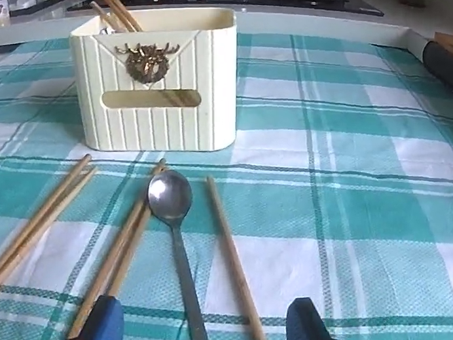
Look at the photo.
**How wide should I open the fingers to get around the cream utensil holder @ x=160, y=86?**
0.156 m

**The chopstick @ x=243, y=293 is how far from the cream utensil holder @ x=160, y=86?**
0.212 m

